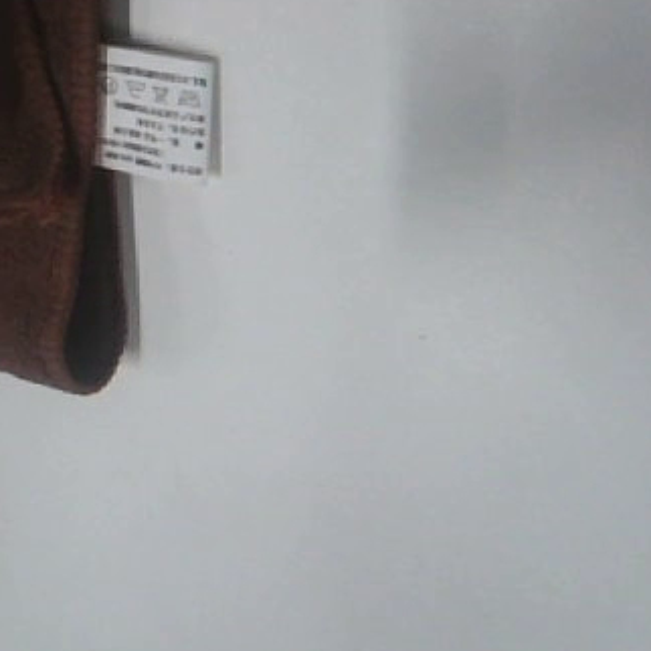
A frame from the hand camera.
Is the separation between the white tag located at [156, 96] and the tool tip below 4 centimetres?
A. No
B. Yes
A
